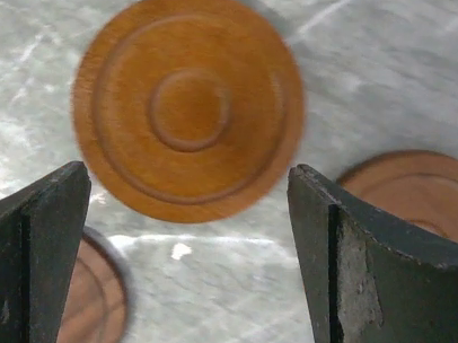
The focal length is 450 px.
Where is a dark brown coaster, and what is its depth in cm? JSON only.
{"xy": [190, 95], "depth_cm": 21.0}
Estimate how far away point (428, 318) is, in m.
0.058
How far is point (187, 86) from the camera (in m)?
0.210
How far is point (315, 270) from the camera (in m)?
0.115
